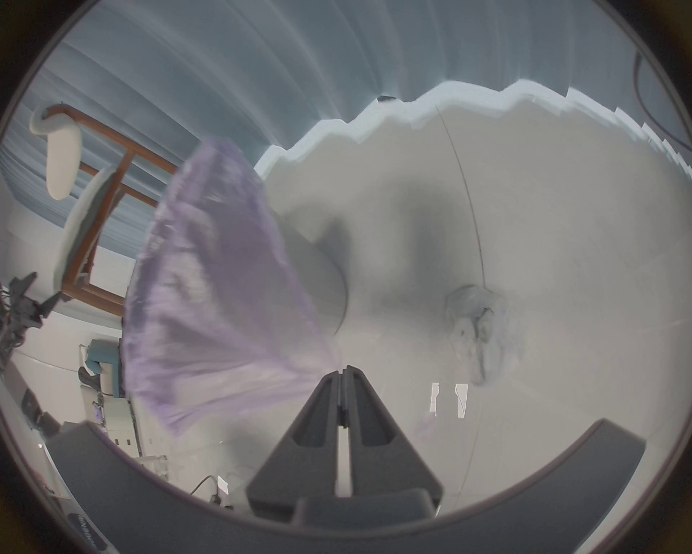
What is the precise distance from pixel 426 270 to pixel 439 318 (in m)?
0.068

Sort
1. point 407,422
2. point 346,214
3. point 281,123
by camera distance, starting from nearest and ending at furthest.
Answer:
point 407,422 < point 346,214 < point 281,123

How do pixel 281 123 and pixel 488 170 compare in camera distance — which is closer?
pixel 488 170

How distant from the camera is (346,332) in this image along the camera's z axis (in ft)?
0.850

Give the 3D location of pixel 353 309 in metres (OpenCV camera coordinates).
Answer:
(0.012, 0.045, 0.265)

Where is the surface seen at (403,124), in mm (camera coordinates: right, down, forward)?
(132, -346, 340)

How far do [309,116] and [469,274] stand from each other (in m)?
0.569

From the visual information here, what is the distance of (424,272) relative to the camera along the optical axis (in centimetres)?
24.6

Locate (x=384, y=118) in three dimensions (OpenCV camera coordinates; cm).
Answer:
(9.5, -38.2, 36.0)

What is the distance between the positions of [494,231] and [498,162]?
14.6 cm

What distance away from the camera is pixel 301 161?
428mm

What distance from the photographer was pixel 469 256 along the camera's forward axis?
225 millimetres

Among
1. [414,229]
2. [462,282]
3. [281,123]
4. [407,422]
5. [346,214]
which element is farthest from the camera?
[281,123]

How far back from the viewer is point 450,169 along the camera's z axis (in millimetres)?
271

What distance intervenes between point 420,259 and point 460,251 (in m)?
0.059

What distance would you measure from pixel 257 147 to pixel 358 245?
0.542 metres

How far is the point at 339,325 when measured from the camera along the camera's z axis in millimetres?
274

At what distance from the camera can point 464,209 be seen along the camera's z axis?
0.803 feet

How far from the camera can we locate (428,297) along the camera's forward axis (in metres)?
0.233

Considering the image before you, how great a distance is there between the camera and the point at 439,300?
0.227 metres

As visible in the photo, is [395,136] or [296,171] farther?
[296,171]

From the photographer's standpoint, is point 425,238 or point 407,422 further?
point 425,238

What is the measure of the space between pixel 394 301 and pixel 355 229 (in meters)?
0.135
